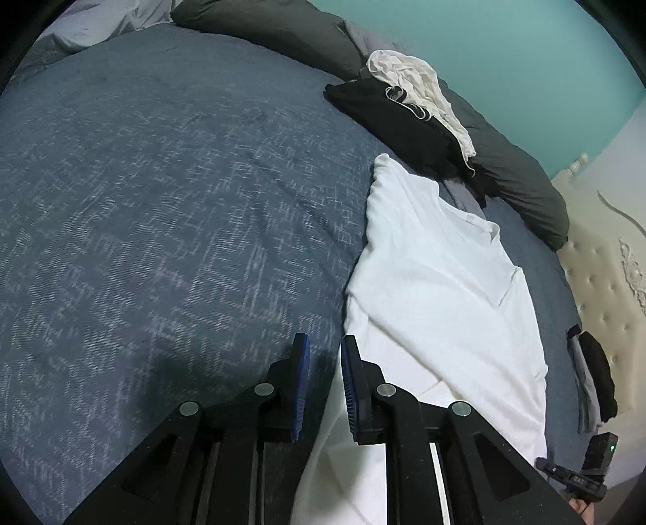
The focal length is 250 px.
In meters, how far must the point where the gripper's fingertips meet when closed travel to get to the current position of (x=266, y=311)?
0.04

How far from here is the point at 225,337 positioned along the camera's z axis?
121mm

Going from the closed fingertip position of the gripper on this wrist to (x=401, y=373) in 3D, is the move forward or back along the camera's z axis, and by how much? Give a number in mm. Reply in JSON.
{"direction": "forward", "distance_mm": 29}

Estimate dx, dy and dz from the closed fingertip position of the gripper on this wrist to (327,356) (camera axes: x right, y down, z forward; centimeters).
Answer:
(0.3, 1.4, 1.2)

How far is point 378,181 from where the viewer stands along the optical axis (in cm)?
25.8

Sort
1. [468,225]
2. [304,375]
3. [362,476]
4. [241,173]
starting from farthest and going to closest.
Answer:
[468,225]
[241,173]
[362,476]
[304,375]

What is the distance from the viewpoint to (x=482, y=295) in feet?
0.85

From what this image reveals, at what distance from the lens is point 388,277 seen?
19.1 centimetres

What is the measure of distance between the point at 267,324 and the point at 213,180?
11.6 cm

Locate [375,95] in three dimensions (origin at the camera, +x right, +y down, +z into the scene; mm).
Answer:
(103, -353, 388)

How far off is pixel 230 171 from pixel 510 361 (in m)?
0.36

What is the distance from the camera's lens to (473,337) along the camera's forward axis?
0.701ft

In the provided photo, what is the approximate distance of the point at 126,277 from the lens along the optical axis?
0.344ft

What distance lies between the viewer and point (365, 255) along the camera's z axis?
191 mm

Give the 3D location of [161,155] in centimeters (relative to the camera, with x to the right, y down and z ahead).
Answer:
(-13.0, -9.7, 15.3)

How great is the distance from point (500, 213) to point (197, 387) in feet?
2.54

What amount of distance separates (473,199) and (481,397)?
442 mm

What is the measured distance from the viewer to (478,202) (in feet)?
1.59

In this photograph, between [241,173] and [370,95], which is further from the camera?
[370,95]

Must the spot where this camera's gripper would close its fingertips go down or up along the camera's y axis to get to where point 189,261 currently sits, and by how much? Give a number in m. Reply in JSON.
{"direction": "up", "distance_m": 0.043}

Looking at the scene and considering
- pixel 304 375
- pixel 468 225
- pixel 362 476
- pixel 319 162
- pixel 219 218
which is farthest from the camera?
pixel 468 225

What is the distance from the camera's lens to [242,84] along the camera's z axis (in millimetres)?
274

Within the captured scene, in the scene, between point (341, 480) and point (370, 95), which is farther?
point (370, 95)

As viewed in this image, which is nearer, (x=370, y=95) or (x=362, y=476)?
(x=362, y=476)

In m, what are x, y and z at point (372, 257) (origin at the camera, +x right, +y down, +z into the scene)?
(0.039, -0.014, 0.192)

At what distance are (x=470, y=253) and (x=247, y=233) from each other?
292 millimetres

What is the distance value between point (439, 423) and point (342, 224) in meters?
0.17
